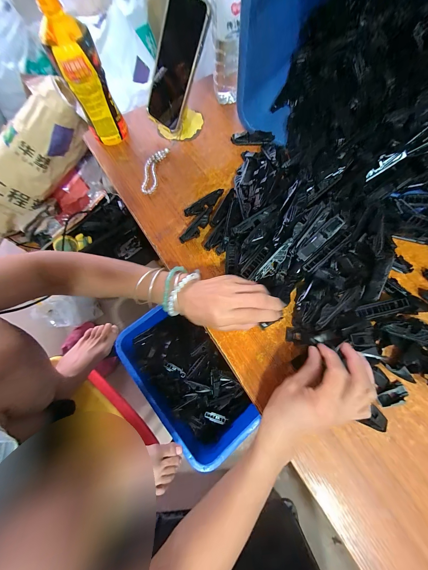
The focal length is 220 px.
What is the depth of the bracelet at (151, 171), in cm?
42.1
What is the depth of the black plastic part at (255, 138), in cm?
42.4
